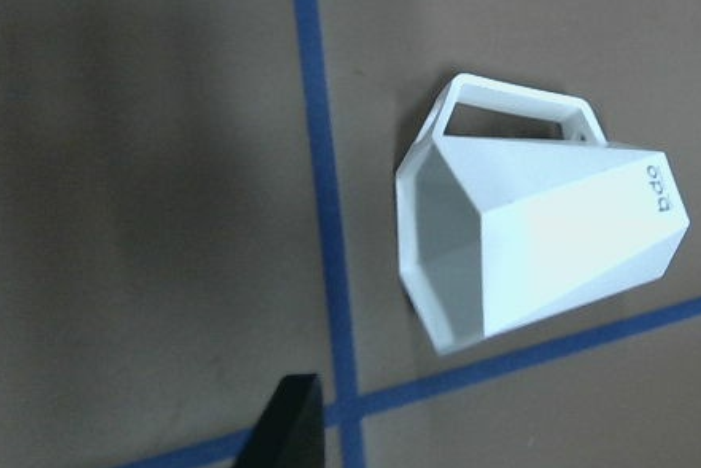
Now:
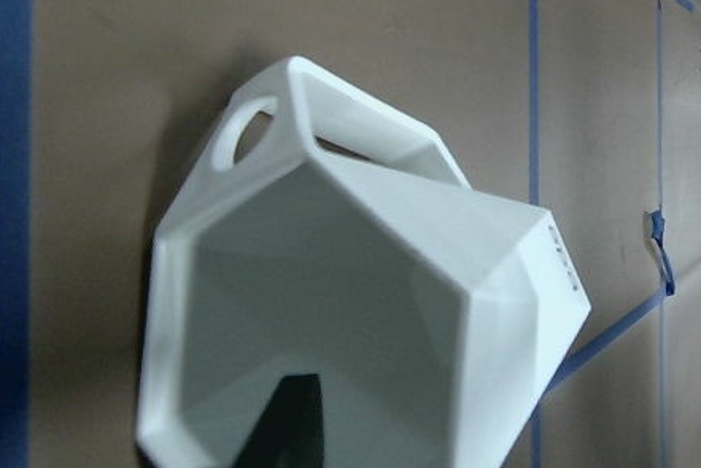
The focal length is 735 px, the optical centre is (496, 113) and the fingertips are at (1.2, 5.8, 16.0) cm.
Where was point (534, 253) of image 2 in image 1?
[606, 187]
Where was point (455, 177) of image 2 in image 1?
[592, 132]
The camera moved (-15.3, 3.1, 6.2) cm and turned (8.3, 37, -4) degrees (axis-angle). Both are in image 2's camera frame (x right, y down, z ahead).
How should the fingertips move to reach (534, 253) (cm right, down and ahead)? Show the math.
Same point in image 1: (606, 187)
Lens distortion: small
Corrected for the turn = (606, 187) rotated by (-8.3, -37, 4) degrees = (81, 308)
Disparity in x = 81 - 534 = -453 px
Pixels from centre = 81 - 496 = -415 px
Depth = (focal length * move right - pixels from centre * move ahead) / disparity = (735 * (-15.3) - (-415) * 6.2) / (-453) = (-11245.5 - (-2573)) / (-453) = -8672.5 / (-453) = 19.1 cm
Right of the camera = (x - centre x) * depth / focal length = (534 - 496) * 19.1 / 735 = 1.0 cm
Down from the camera = (y - centre y) * depth / focal length = (253 - 113) * 19.1 / 735 = 3.6 cm
From the fingertips = (right, down, depth) - fingertips = (1.0, 3.6, 19.1) - (1.2, 5.8, 16.0) = (-0.2, -2.2, 3.1) cm
If I closed now, would that point be between the fingertips? no
